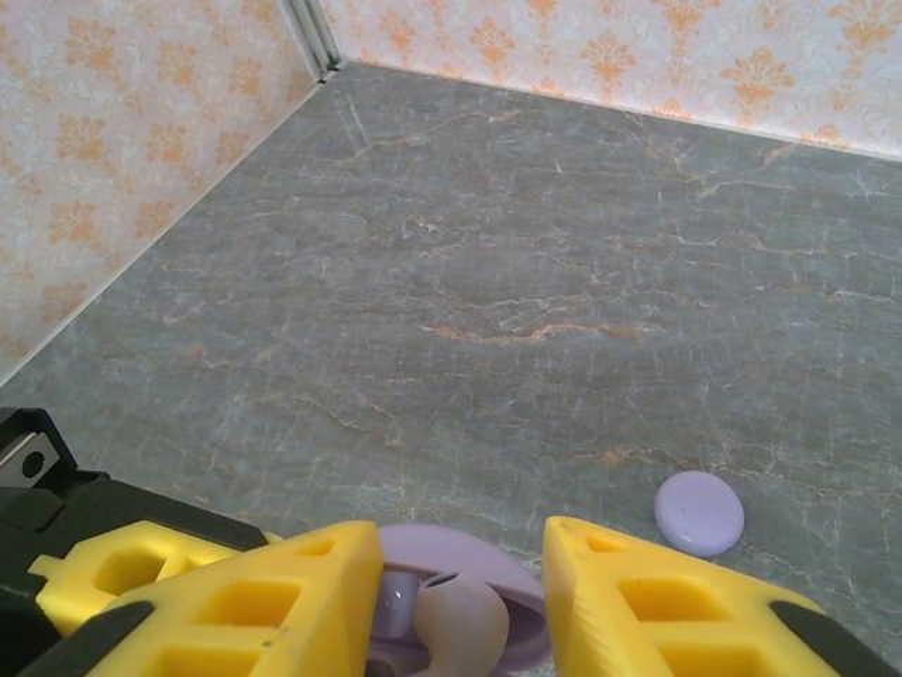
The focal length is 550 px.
In this image, the lavender disc sits on the gripper's right.
To point right at the pale lavender earbud, I need to shift 0 mm right and 9 mm down.
Measured along the approach axis, the fingertips are short of the lavender disc by 174 mm.
The left/right gap between the gripper fingers and the case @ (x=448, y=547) measures 2 mm left.
